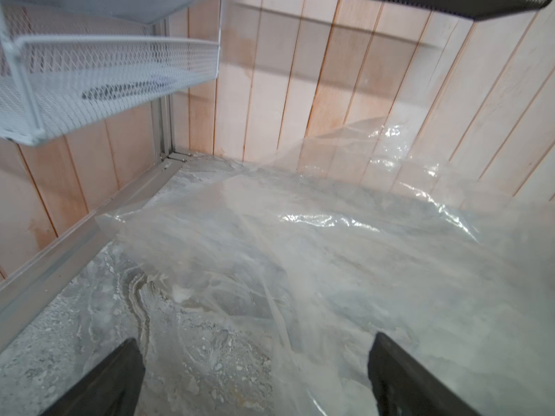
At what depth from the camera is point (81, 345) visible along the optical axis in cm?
16.3

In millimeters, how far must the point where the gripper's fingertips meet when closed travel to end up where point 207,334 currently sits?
119

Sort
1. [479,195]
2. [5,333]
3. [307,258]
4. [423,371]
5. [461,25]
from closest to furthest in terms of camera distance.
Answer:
[423,371] < [5,333] < [307,258] < [461,25] < [479,195]

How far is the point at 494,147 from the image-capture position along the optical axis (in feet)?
1.48

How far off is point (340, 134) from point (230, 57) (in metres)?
0.24

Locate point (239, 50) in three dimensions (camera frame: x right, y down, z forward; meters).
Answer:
(-0.068, -0.257, 0.405)

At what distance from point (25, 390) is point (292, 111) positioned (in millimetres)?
467

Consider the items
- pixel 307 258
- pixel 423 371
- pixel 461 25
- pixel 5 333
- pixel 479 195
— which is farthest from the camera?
pixel 479 195

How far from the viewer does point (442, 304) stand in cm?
26.9

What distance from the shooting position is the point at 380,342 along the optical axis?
0.300ft

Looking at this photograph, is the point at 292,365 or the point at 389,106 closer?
the point at 292,365

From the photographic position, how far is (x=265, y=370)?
7.07 inches

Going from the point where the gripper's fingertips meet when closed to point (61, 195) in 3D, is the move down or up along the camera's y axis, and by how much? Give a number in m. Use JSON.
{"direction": "up", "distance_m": 0.067}

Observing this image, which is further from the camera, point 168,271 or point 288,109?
point 288,109

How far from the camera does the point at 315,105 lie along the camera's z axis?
17.47 inches

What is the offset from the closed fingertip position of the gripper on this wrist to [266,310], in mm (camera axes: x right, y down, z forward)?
(-2, 39, 125)

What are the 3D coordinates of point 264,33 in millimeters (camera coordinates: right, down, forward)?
(-23, -271, 389)

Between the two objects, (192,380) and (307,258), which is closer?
(192,380)

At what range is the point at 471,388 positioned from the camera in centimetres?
20.4

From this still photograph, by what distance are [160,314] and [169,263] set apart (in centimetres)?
5.6

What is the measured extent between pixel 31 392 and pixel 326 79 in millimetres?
497

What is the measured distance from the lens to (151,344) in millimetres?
175

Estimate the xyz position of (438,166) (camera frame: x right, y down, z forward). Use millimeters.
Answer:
(302, -73, 470)

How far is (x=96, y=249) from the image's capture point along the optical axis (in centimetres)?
23.3

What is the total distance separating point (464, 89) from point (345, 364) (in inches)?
17.55

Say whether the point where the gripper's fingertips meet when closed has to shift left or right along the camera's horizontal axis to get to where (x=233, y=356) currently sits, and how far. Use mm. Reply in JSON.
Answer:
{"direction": "left", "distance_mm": 27}

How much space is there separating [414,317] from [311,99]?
1.172 feet
